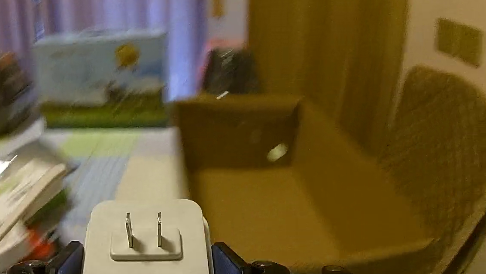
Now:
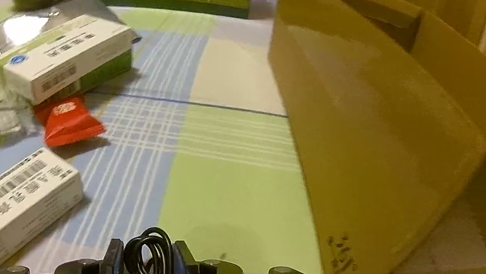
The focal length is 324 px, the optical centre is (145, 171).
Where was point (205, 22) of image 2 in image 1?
[129, 140]
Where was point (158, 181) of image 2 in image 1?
out of view
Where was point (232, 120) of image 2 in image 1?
hidden
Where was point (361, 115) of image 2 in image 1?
hidden
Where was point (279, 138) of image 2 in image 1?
hidden
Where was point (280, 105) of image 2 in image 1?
hidden
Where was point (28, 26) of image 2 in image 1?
out of view
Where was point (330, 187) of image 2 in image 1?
out of view
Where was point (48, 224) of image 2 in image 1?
out of view
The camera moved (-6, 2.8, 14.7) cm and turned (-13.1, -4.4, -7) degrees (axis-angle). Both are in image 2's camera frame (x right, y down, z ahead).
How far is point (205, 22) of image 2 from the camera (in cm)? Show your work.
In image 1: (129, 140)
Lens distortion: too large to triangulate
Estimated depth ≈ 46.3 cm
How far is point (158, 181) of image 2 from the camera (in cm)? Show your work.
In image 1: out of view, so can't triangulate
Estimated depth ≈ 22.6 cm
